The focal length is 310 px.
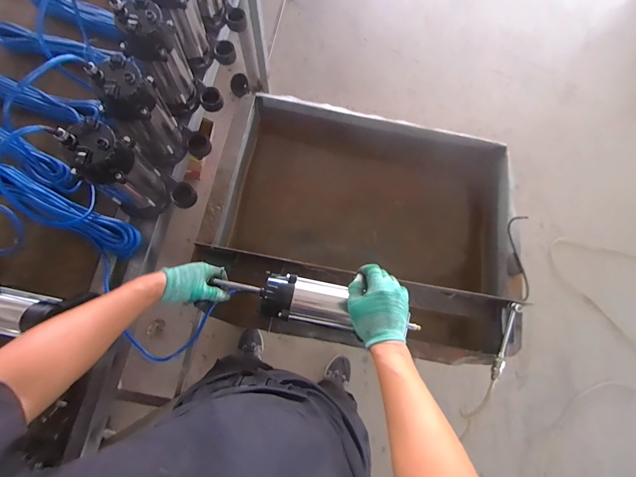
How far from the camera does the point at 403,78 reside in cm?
176.1

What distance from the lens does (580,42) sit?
1.886 metres

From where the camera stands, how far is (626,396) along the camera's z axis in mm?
1415

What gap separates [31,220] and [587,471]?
7.206ft

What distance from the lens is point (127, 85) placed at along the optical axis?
552 mm

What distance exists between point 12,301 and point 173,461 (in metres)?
0.571

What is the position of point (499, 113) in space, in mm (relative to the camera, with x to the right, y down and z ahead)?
(961, -663, 1642)

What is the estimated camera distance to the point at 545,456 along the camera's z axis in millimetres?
1344

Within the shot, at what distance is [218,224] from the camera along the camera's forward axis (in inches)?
28.84

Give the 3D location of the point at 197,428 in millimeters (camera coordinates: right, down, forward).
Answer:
(-123, 194, 315)

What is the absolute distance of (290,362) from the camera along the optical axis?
1.423 m

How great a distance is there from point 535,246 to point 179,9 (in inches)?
70.16

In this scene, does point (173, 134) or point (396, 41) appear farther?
point (396, 41)

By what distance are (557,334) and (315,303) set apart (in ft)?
4.865

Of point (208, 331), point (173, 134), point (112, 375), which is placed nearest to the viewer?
point (112, 375)

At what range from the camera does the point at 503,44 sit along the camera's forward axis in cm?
181.4

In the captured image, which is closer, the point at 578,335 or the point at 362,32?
the point at 578,335

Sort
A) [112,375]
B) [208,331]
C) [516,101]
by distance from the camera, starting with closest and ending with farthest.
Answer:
[112,375] < [208,331] < [516,101]

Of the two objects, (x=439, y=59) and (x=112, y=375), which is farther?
(x=439, y=59)

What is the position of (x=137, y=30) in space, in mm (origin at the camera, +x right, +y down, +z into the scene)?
(-331, -380, 568)

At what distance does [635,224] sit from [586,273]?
32.8cm

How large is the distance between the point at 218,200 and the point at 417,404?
0.583m

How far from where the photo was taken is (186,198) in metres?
0.714
